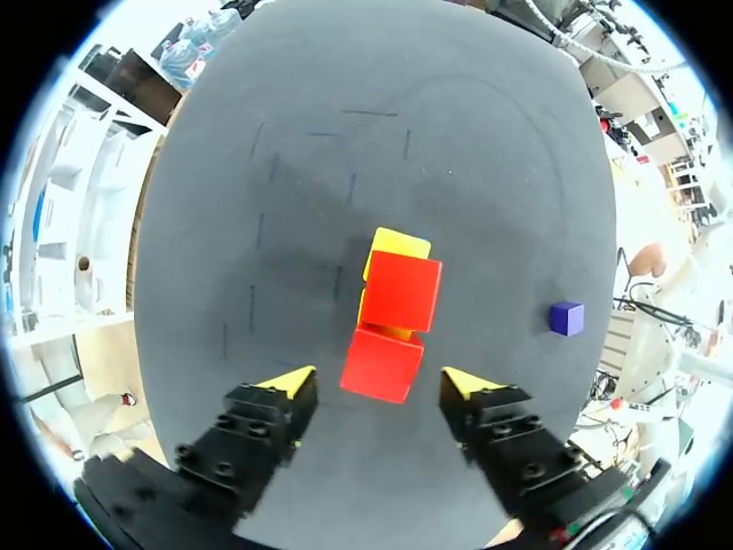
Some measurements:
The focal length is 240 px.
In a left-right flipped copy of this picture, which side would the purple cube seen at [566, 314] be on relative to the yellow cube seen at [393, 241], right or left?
left
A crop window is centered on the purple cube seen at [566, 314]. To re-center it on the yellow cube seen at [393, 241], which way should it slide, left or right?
left
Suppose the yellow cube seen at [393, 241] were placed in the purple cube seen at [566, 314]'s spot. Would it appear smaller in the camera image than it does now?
yes
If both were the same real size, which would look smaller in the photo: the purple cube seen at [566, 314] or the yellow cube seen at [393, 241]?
the purple cube
